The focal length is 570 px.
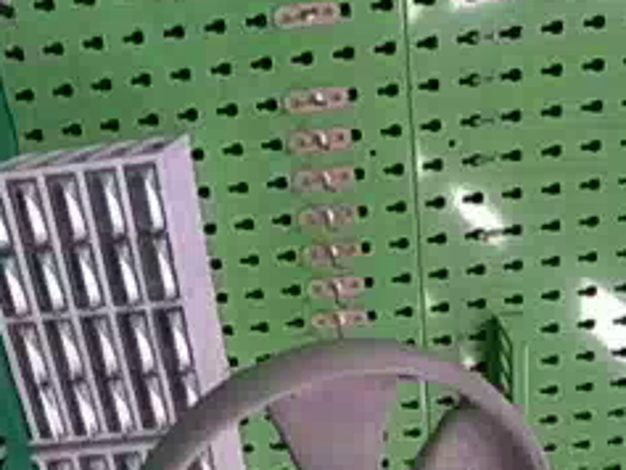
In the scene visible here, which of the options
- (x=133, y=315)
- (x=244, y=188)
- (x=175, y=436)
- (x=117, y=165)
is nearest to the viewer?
(x=175, y=436)

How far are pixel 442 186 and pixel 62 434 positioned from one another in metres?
0.555

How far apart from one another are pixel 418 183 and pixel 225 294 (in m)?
0.300

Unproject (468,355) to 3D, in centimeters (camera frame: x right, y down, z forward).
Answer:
(21.7, 16.8, 81.4)

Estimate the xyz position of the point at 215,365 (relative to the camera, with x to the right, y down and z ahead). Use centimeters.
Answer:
(-12.4, 16.5, 71.7)

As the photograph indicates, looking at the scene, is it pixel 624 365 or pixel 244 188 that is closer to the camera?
pixel 244 188

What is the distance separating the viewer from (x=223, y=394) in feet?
1.057

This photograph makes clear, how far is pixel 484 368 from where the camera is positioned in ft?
2.719

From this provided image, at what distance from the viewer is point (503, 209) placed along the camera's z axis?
0.749 meters

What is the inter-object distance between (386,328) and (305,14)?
1.396ft

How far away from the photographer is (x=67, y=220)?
583 millimetres

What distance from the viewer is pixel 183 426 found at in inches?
12.53

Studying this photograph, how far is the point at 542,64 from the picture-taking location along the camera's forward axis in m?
0.692

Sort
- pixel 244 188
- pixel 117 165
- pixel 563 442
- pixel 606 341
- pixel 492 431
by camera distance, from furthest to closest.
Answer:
1. pixel 563 442
2. pixel 606 341
3. pixel 244 188
4. pixel 117 165
5. pixel 492 431

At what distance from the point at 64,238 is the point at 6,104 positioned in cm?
22.6

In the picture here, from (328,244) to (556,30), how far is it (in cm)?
38.3

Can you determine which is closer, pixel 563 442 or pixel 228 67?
pixel 228 67

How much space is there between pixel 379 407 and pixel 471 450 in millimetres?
85

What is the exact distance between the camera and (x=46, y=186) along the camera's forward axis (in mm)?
563

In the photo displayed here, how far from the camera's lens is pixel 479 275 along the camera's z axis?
2.548ft

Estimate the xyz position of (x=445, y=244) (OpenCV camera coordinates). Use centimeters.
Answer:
(17.2, 1.2, 76.1)

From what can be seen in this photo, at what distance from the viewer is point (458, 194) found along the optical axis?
0.740 meters

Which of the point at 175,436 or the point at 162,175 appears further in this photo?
the point at 162,175
